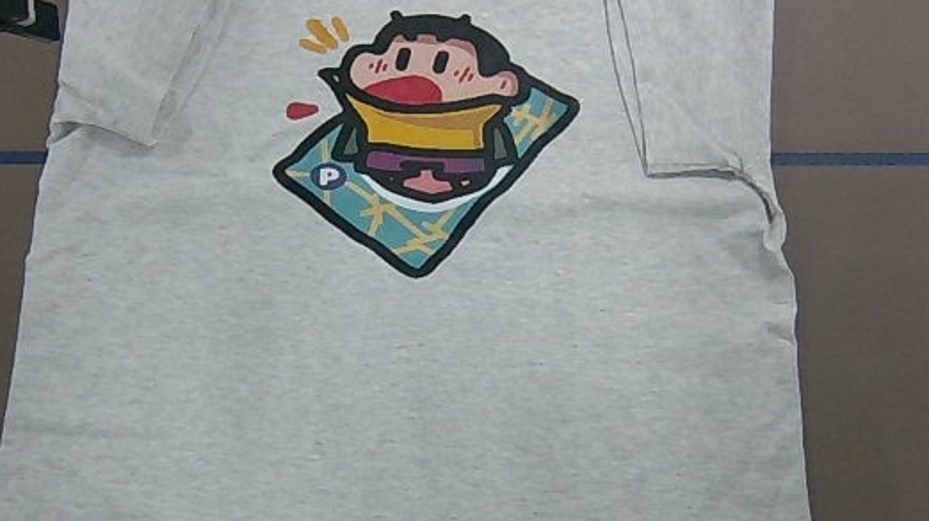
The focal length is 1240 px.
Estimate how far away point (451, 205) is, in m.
0.881
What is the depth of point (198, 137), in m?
0.900
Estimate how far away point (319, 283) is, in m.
0.863
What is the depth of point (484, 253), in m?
0.868
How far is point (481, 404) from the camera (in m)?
0.831
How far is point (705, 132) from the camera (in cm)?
89.5
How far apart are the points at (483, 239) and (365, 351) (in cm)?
11.4
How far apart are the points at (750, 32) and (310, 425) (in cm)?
43.7
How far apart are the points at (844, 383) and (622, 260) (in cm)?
17.2
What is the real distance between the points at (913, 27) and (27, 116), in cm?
66.3
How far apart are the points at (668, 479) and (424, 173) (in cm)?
27.4
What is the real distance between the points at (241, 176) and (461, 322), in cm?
19.1
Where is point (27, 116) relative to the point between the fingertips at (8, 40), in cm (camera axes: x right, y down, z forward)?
-5.0, 1.7, 18.0
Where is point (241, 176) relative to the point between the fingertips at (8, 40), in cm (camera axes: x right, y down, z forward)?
10.9, 6.3, 16.3
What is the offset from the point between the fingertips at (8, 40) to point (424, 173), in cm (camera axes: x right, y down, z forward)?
23.9, 6.0, 16.6
